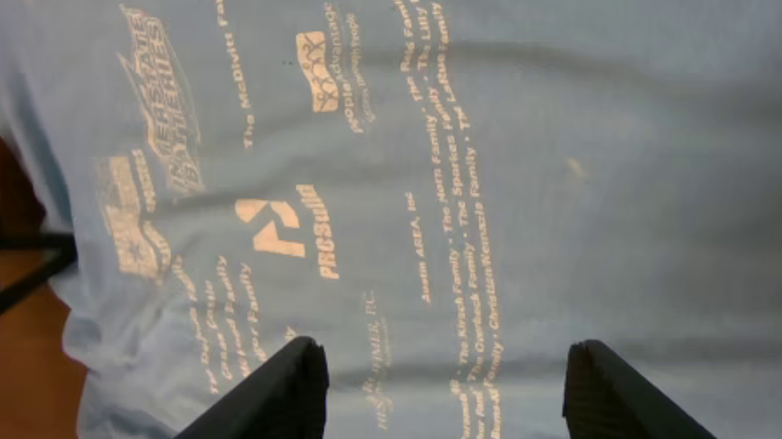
What forward advance puts the fingertips level with the T-shirt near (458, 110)? Answer in a sentence.
Along the gripper's pointing direction, the T-shirt lies ahead of the fingertips by 154 mm.
How far apart sideways are the gripper tips and the T-shirt, and in what direction? Answer in a sentence.
I need to move sideways to line up with the T-shirt, and the move is 5 mm to the right.
